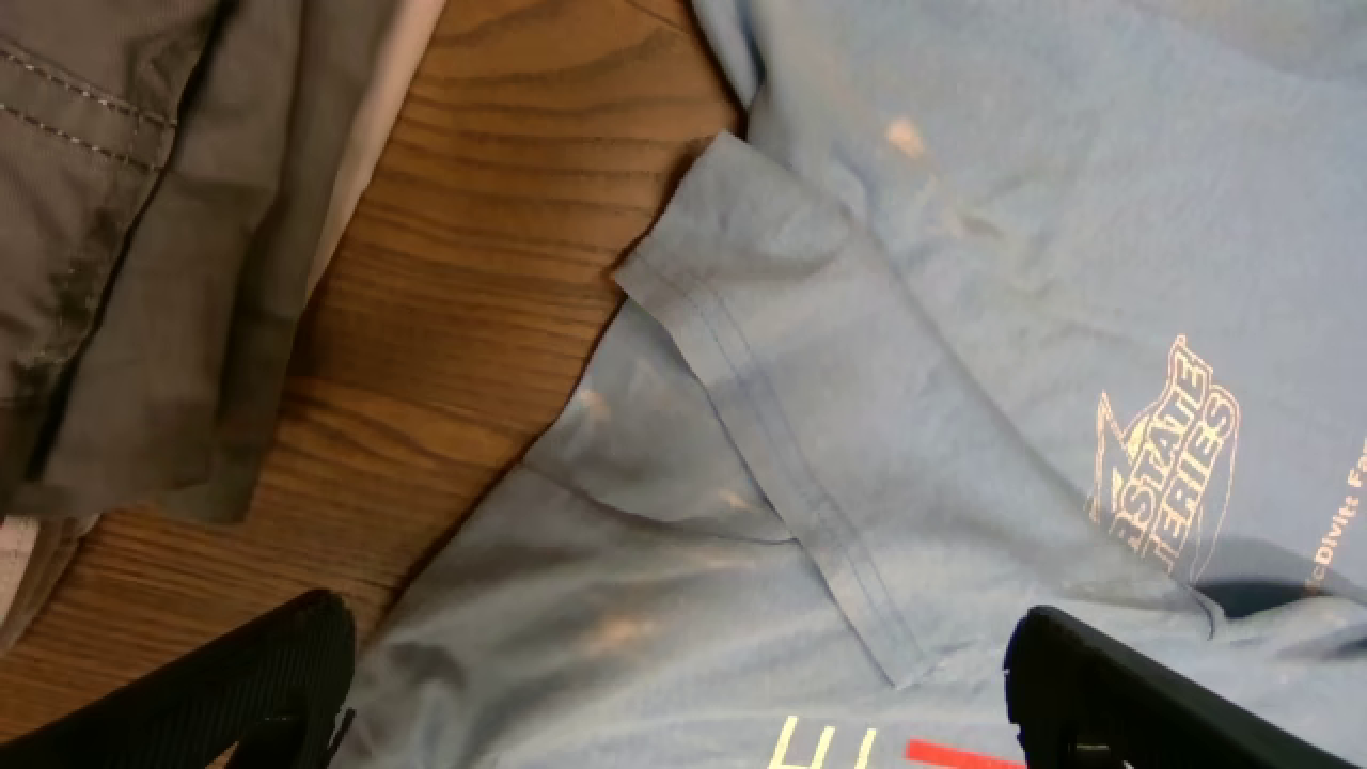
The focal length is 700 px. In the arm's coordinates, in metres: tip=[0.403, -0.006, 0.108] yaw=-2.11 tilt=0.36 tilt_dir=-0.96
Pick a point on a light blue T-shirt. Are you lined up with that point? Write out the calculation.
Light blue T-shirt: at (966, 398)
Spot straight below the gripper: (625, 449)
Gap right in the picture ≈ 0.108 m
Gap up in the picture ≈ 0.014 m
Picture right, in the arm's axes = (cos(yaw), sin(yaw)) = (cos(-2.11), sin(-2.11)) = (-0.513, -0.858)
Picture up, in the arm's axes = (-sin(yaw), cos(yaw)) = (0.858, -0.513)
Move = gap right × picture right + gap up × picture up = 0.108 × (-0.513, -0.858) + 0.014 × (0.858, -0.513) = (-0.043, -0.100) m
Target = tip + move = (0.403, -0.006) + (-0.043, -0.100) = (0.360, -0.106) m
Length of the move = √((-0.043)² + (-0.100)²) = 0.109 m
Lined up (within 0.02 m)? 0.109 ≥ 0.02, so no
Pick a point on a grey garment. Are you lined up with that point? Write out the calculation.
Grey garment: at (159, 415)
Spot straight below the gripper: (625, 449)
Gap right in the picture ≈ -0.093 m
Gap up in the picture ≈ 0.023 m
Picture right, in the arm's axes = (cos(yaw), sin(yaw)) = (cos(-2.11), sin(-2.11)) = (-0.513, -0.858)
Picture up, in the arm's axes = (-sin(yaw), cos(yaw)) = (0.858, -0.513)
Move = gap right × picture right + gap up × picture up = -0.093 × (-0.513, -0.858) + 0.023 × (0.858, -0.513) = (0.067, 0.068) m
Target = tip + move = (0.403, -0.006) + (0.067, 0.068) = (0.470, 0.062) m
Length of the move = √(0.067² + 0.068²) = 0.095 m
Lined up (within 0.02 m)? 0.095 ≥ 0.02, so no
